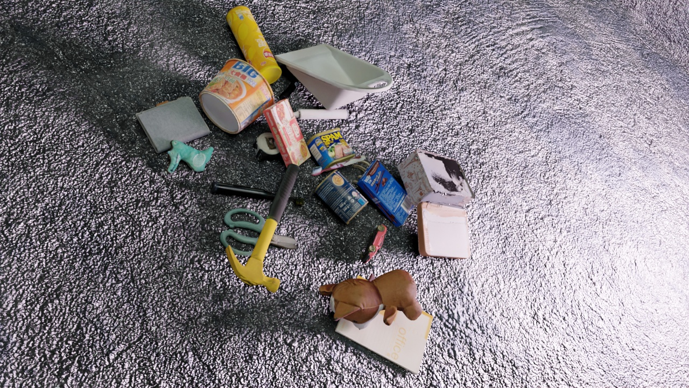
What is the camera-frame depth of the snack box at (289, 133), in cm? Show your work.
Opposite edges: (274, 103), (299, 165)
Physical size across the line of sight ≈ 15.8 cm
Size in pixels = √((299 − 274)² + (165 − 103)²) = 67 px
Focal length ≈ 490 px
Distance from the camera = focal length × physical size / size in pixels = 490 × 15.8 / 67 = 115.6 cm
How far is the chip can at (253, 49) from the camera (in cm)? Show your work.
Opposite edges: (233, 7), (273, 83)
Physical size across the line of sight ≈ 22.1 cm
Size in pixels = √((273 − 233)² + (83 − 7)²) = 86 px
Distance from the camera = focal length × physical size / size in pixels = 490 × 22.1 / 86 = 125.9 cm
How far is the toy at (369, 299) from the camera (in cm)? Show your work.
Opposite edges: (332, 308), (416, 292)
Physical size across the line of sight ≈ 18.3 cm
Size in pixels = √((416 − 332)² + (308 − 292)²) = 86 px
Distance from the camera = focal length × physical size / size in pixels = 490 × 18.3 / 86 = 104.3 cm
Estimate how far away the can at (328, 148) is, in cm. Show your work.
Opposite edges: (312, 156), (345, 139)
Physical size across the line of sight ≈ 9.3 cm
Size in pixels = √((345 − 312)² + (156 − 139)²) = 37 px
Distance from the camera = focal length × physical size / size in pixels = 490 × 9.3 / 37 = 123.2 cm
